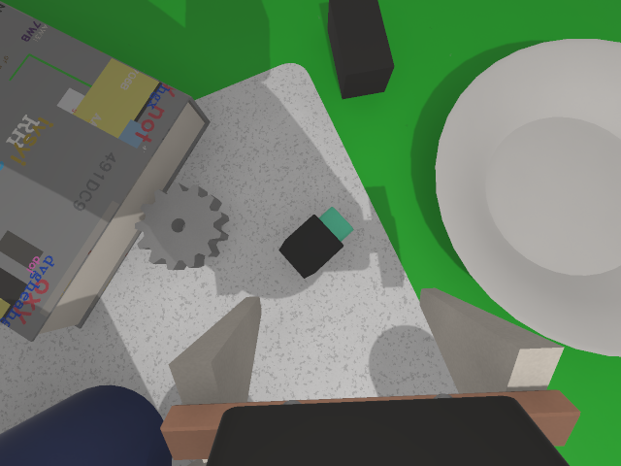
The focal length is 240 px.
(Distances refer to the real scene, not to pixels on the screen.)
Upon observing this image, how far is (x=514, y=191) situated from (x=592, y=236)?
45mm

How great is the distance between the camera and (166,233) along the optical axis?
0.123 metres

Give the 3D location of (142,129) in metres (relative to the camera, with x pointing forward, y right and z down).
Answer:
(0.118, -0.084, -0.052)

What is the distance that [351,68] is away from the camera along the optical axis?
12.7 cm

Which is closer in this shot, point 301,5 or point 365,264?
point 365,264

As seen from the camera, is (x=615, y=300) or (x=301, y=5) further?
(x=301, y=5)

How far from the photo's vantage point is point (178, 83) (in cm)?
14.9

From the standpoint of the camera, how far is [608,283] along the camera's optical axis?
0.396ft

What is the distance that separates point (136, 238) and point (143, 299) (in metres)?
0.034

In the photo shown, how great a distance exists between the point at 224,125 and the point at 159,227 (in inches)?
2.76

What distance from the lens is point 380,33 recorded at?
0.424 feet

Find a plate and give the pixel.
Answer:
[541,188]

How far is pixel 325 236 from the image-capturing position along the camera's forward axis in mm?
119

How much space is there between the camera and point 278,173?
0.137 metres

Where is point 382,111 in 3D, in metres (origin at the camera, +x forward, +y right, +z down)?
(0.143, 0.044, -0.074)

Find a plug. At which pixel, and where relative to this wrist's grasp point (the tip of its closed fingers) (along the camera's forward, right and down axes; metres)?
[315, 242], offset (0.012, -0.011, -0.026)

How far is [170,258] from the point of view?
12.1 centimetres

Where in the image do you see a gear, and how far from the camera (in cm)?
[171, 222], 12.4 cm

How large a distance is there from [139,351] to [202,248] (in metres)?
0.066

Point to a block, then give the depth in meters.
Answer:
[359, 47], 0.129 meters
